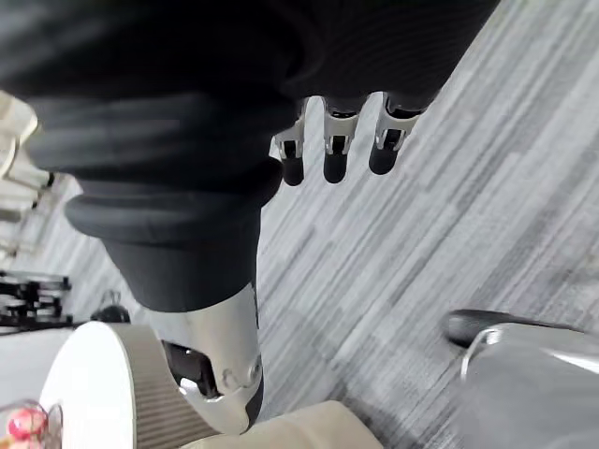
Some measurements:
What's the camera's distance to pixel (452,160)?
~61.9 cm
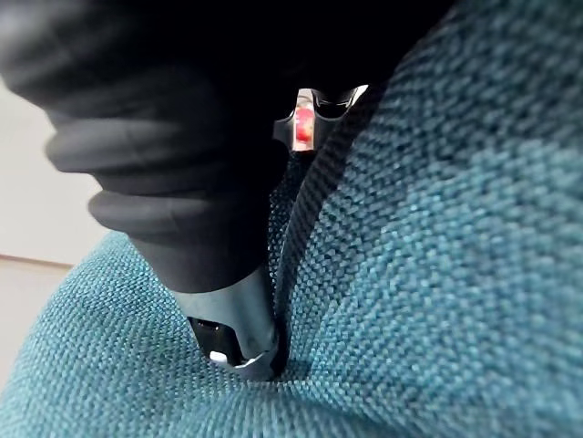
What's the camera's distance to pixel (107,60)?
~4.0 cm
